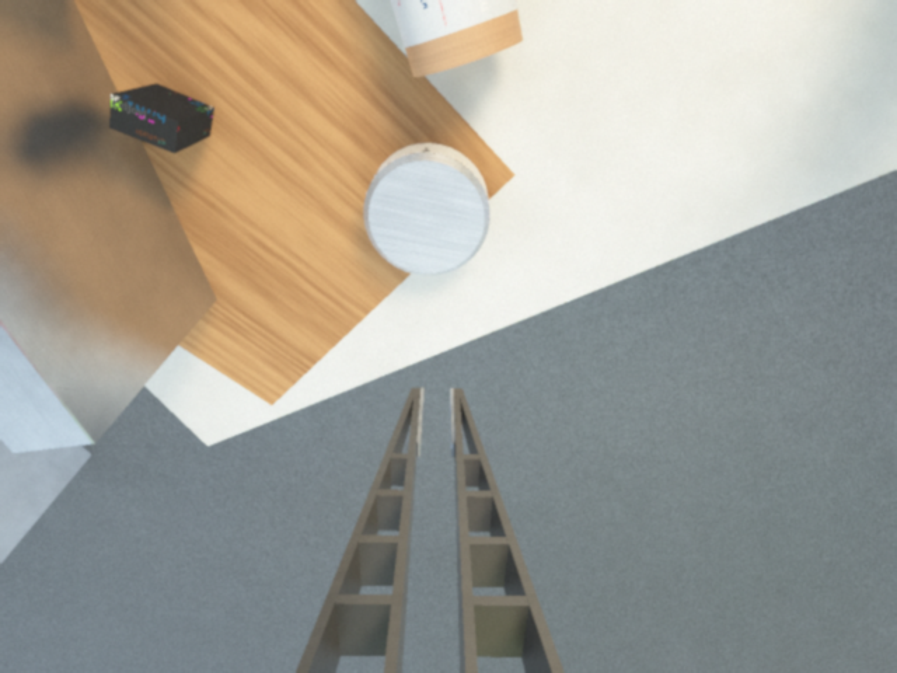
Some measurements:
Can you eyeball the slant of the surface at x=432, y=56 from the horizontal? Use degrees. 33°
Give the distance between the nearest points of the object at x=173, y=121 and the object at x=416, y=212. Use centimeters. 11 cm
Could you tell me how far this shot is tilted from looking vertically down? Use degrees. 33°
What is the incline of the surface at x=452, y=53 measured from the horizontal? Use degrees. 12°
